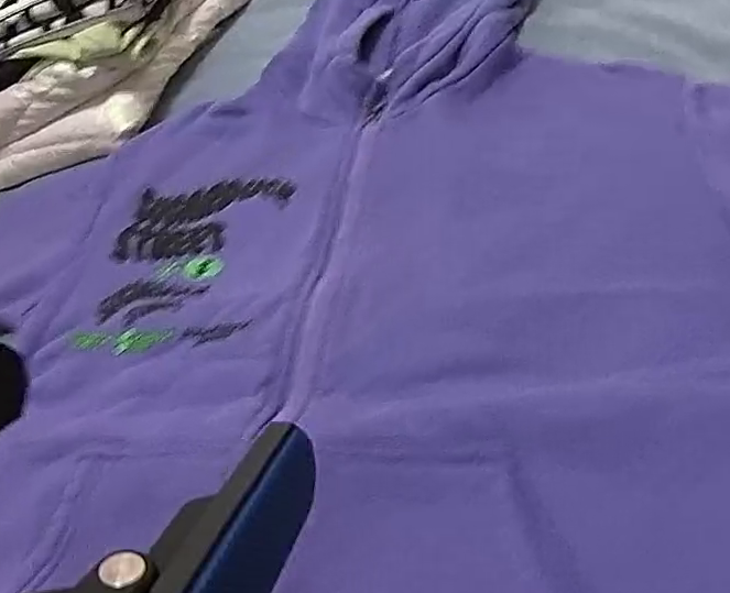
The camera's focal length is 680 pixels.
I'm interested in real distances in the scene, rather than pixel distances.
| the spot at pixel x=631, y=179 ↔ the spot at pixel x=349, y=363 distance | 20 centimeters |
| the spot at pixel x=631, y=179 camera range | 38 centimeters |
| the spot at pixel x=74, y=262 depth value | 50 centimeters |
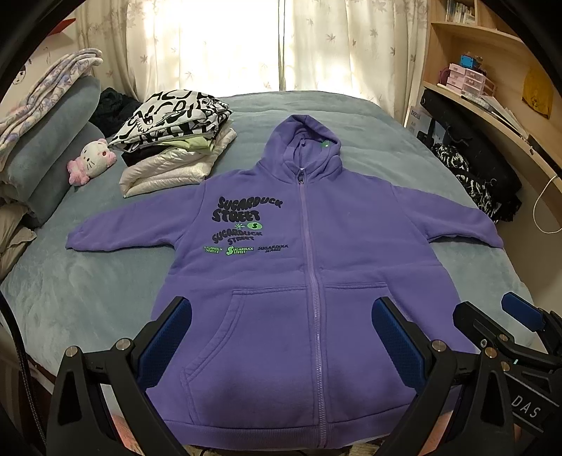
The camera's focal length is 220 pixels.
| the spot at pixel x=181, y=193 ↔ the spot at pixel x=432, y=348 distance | 55 centimeters |
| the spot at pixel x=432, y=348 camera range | 6 centimeters |
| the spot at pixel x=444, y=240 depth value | 38 centimeters |
